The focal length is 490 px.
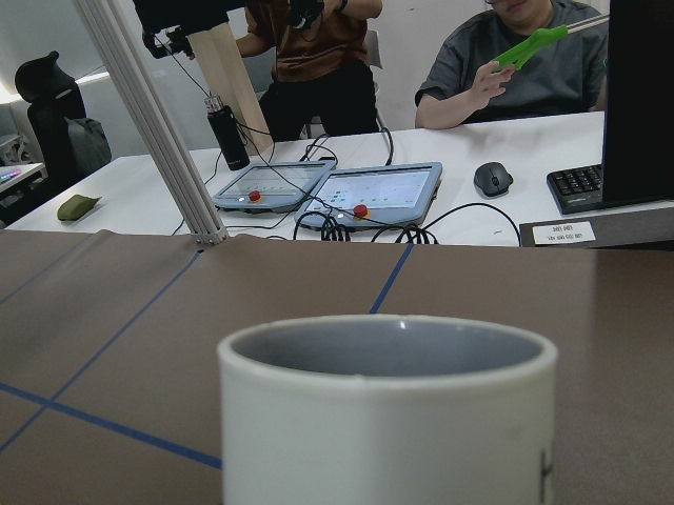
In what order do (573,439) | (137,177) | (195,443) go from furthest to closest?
(137,177)
(195,443)
(573,439)

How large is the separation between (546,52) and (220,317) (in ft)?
3.655

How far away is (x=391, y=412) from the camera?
0.093m

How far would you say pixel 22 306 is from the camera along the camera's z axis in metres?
0.934

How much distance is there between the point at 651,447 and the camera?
1.323 ft

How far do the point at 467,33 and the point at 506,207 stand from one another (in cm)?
69.6

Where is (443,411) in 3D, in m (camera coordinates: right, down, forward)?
(0.021, 0.032, 0.095)

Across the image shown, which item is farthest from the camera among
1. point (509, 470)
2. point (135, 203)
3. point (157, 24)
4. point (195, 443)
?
point (135, 203)

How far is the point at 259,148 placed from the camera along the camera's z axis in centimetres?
158.9

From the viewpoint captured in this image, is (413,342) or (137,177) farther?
(137,177)

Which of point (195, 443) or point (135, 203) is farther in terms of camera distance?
point (135, 203)

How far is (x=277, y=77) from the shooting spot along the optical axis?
1848mm

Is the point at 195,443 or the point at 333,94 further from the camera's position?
the point at 333,94

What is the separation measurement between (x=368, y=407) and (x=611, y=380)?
18.09 inches

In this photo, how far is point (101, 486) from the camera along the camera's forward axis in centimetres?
52.8

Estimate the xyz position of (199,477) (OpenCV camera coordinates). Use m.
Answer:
(-0.143, 0.234, 0.503)

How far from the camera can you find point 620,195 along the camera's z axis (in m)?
0.630

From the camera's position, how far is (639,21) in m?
0.504

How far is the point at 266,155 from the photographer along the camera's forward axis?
157.0 cm

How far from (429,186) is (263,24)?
118.0 cm

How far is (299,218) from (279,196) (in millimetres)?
159

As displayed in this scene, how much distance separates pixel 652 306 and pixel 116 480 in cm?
60.8

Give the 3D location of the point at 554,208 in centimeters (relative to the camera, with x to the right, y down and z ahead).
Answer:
(39.6, -7.7, 89.2)
